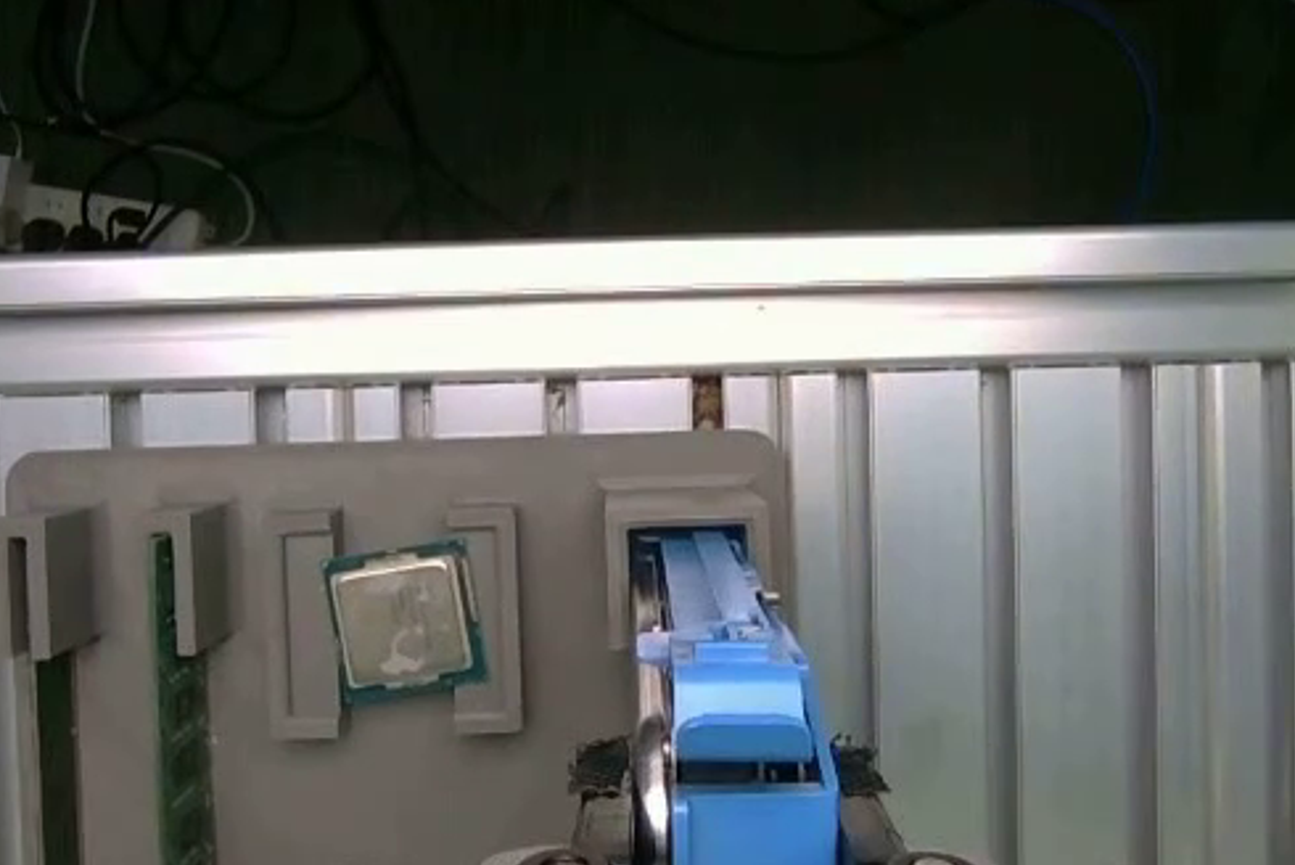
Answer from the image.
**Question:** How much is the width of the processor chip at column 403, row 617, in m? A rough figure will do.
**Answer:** 0.04 meters

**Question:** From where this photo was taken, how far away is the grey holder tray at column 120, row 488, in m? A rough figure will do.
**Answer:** 0.27 meters

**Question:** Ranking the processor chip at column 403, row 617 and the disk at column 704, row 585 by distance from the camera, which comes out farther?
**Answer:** the processor chip

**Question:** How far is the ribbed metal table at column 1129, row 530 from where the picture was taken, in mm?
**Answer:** 290 millimeters

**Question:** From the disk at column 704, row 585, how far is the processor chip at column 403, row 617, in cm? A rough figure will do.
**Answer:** 10 centimeters

